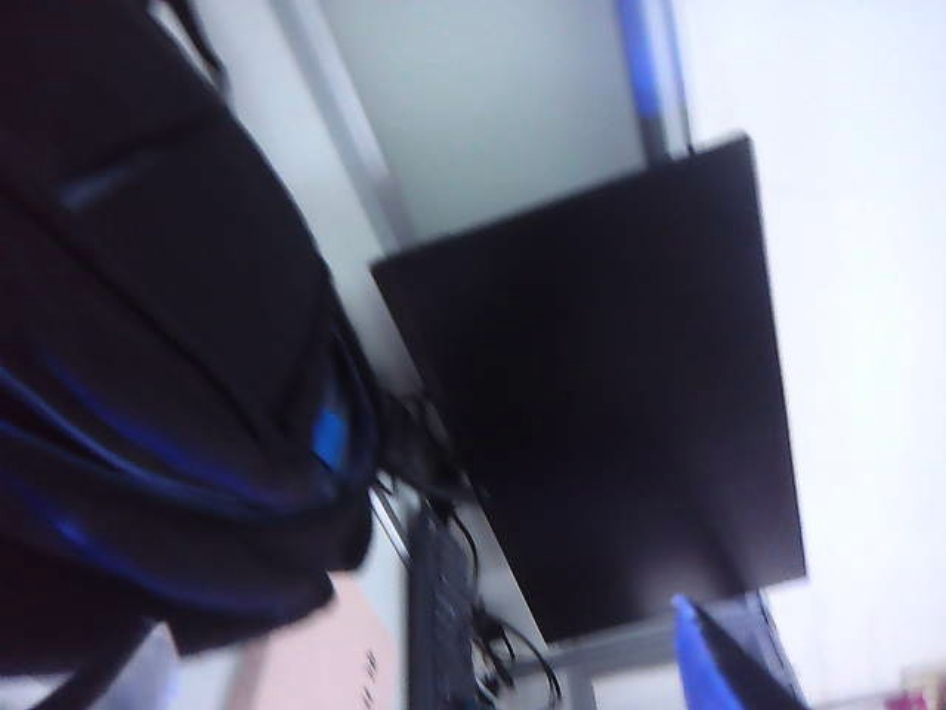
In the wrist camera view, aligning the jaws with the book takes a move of 9.4 centimetres to the left and 30.7 centimetres down.
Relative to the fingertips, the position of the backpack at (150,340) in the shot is higher.
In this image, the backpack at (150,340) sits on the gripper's left.
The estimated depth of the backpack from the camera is 19.3 centimetres.
